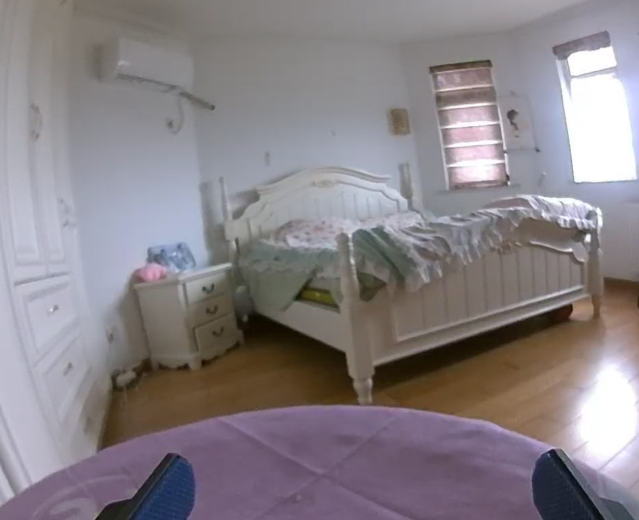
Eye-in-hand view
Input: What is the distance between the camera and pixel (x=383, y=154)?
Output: Pixel (x=383, y=154) has a depth from the camera of 418.9 cm.
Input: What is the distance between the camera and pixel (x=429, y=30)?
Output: Pixel (x=429, y=30) has a depth from the camera of 389.1 cm.
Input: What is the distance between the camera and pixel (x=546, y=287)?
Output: Pixel (x=546, y=287) has a depth from the camera of 218.2 cm.
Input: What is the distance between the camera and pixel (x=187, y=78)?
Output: Pixel (x=187, y=78) has a depth from the camera of 327.2 cm.
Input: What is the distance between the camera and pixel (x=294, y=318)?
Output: Pixel (x=294, y=318) has a depth from the camera of 237.7 cm.
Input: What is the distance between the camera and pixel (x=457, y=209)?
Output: Pixel (x=457, y=209) has a depth from the camera of 422.8 cm.
